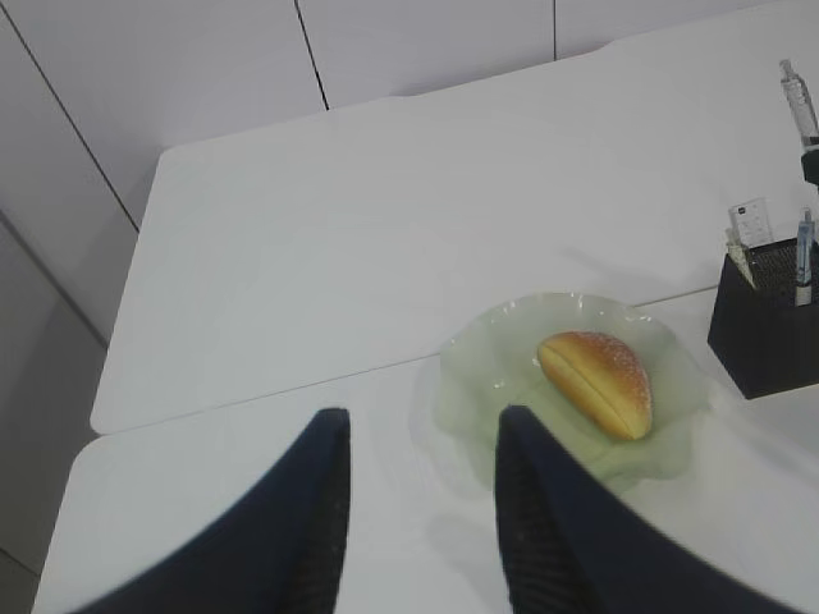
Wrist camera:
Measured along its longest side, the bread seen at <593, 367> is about 10.2 cm.
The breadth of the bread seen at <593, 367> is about 6.6 cm.
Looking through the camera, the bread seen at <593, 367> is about 51.9 cm away.
